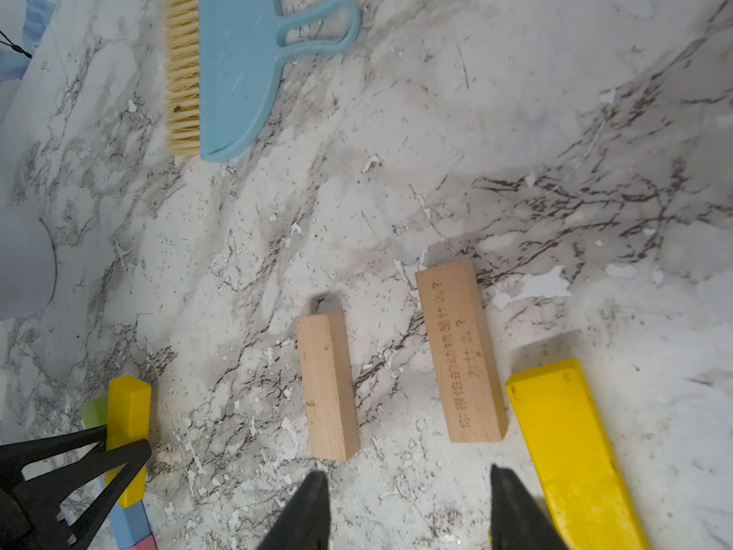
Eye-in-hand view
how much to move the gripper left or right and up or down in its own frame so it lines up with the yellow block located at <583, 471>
Right: 7.1 centimeters, then down: 3.8 centimeters.
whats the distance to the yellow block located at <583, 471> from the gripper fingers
About 8.8 centimeters.
